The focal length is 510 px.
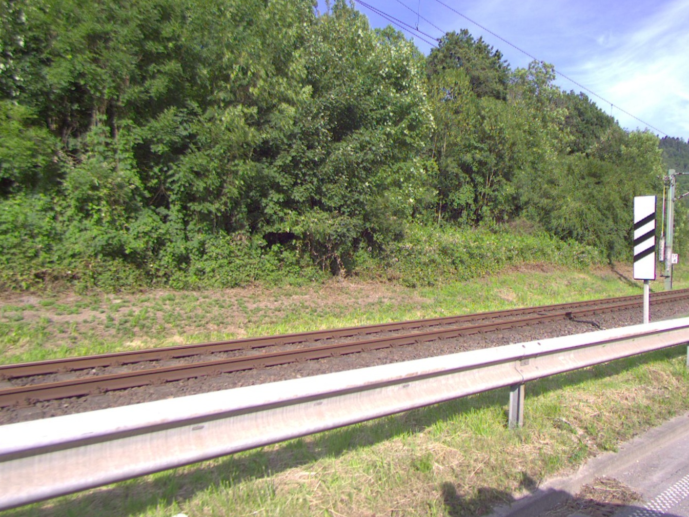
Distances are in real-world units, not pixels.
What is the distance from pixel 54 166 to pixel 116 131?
6.54 ft

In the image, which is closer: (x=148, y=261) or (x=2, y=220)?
(x=2, y=220)

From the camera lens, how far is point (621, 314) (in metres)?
13.7

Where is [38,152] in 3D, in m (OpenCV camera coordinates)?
(-8.25, -2.78, 14.41)

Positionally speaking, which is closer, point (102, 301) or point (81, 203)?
point (102, 301)

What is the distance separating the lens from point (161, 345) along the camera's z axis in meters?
11.4

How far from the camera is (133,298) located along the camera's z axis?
14088 millimetres

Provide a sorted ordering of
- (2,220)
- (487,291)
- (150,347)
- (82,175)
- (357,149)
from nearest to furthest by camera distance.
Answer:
(150,347) → (2,220) → (82,175) → (357,149) → (487,291)

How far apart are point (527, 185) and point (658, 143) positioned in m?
18.5

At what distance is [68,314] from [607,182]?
43676 millimetres

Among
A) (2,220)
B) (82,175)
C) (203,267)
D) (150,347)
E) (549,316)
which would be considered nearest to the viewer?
(150,347)

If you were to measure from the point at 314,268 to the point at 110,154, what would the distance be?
763cm

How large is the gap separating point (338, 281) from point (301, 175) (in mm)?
4190

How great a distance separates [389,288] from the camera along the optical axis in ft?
66.7

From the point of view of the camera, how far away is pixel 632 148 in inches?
1913

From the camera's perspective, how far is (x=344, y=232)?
58.7 ft

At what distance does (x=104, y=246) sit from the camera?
14156 millimetres

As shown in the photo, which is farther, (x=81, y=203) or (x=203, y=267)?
(x=203, y=267)

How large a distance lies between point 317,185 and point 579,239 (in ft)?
103

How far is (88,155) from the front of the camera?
51.1ft

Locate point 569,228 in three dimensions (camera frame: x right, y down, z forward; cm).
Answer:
(1888, -243, 4131)

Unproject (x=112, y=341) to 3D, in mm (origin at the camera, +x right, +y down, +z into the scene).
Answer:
(-4914, 1706, 11215)

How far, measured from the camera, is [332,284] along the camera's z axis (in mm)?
19013
